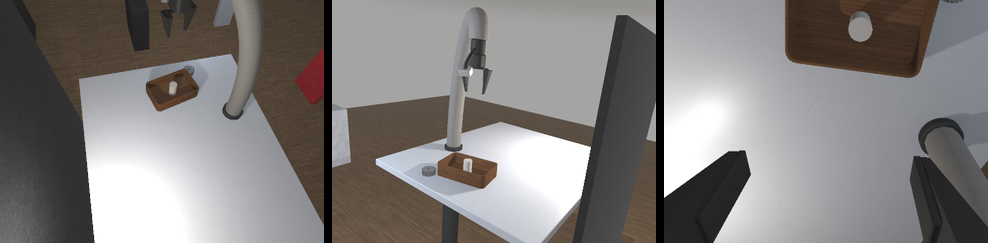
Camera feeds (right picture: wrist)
Q: Find the distance between the cylinder seen at (860, 27) and the camera.
A: 328 millimeters or so.
Q: Compare the spot at pixel (764, 78) with the bin seen at (832, 9): which one is closer to the camera?
A: The bin seen at (832, 9).
Q: Is the spot at pixel (906, 236) set back farther from the camera than the spot at pixel (749, 121)?
A: Yes
Q: Please tell me the depth of the spot at pixel (878, 82) as seen from the camera.
A: 438 millimeters, roughly.
Q: What's the camera depth reading for the spot at pixel (730, 101)?
A: About 501 millimeters from the camera.
Q: Range to the spot at pixel (688, 75)?
A: The depth is 481 millimeters.
Q: Camera-to-spot at pixel (843, 239) range?
A: It's 710 millimeters away.
